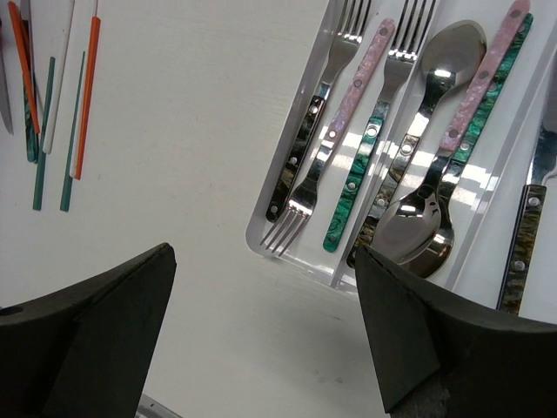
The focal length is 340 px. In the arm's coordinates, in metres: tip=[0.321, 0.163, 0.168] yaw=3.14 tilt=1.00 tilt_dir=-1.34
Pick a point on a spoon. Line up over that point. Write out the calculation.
Spoon: at (409, 225)
Spot straight below the gripper: (330, 246)
Gap right in the image ~ 0.061 m
Gap up in the image ~ 0.016 m
Image right, in the arm's axes = (cos(yaw), sin(yaw)) = (cos(3.14), sin(3.14)) = (-1.000, 0.002)
Image up, in the arm's axes = (-sin(yaw), cos(yaw)) = (-0.002, -1.000)
Move = gap right * image right + gap up * image up = 0.061 * (-1.000, 0.002) + 0.016 * (-0.002, -1.000) = (-0.061, -0.016) m
Goal = tip + move = (0.321, 0.163) + (-0.061, -0.016) = (0.260, 0.147) m
Distance to move = sqrt((-0.061)**2 + (-0.016)**2) = 0.063 m
Already lined up (within 0.02 m)? 0.063 >= 0.02, so no
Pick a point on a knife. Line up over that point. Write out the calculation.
Knife: at (542, 170)
Spot straight below the gripper: (330, 246)
Gap right in the image ~ 0.152 m
Gap up in the image ~ 0.056 m
Image right, in the arm's axes = (cos(yaw), sin(yaw)) = (cos(3.14), sin(3.14)) = (-1.000, 0.002)
Image up, in the arm's axes = (-sin(yaw), cos(yaw)) = (-0.002, -1.000)
Move = gap right * image right + gap up * image up = 0.152 * (-1.000, 0.002) + 0.056 * (-0.002, -1.000) = (-0.152, -0.056) m
Goal = tip + move = (0.321, 0.163) + (-0.152, -0.056) = (0.169, 0.107) m
Distance to move = sqrt((-0.152)**2 + (-0.056)**2) = 0.162 m
Already lined up (within 0.02 m)? 0.162 >= 0.02, so no
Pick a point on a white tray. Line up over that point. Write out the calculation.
White tray: at (515, 113)
Spot straight below the gripper: (330, 246)
Gap right in the image ~ 0.138 m
Gap up in the image ~ 0.099 m
Image right, in the arm's axes = (cos(yaw), sin(yaw)) = (cos(3.14), sin(3.14)) = (-1.000, 0.002)
Image up, in the arm's axes = (-sin(yaw), cos(yaw)) = (-0.002, -1.000)
Move = gap right * image right + gap up * image up = 0.138 * (-1.000, 0.002) + 0.099 * (-0.002, -1.000) = (-0.138, -0.099) m
Goal = tip + move = (0.321, 0.163) + (-0.138, -0.099) = (0.183, 0.064) m
Distance to move = sqrt((-0.138)**2 + (-0.099)**2) = 0.170 m
Already lined up (within 0.02 m)? 0.170 >= 0.02, so no
